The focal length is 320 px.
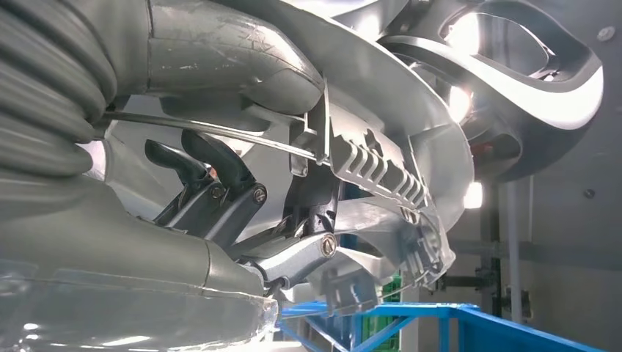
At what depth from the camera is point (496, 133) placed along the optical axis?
0.247 meters

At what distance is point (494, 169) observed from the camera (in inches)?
10.34

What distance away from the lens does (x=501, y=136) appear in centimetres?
25.5

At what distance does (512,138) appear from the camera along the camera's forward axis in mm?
247

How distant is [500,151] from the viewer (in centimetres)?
25.5

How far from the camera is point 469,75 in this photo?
0.228m

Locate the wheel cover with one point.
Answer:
(397, 147)
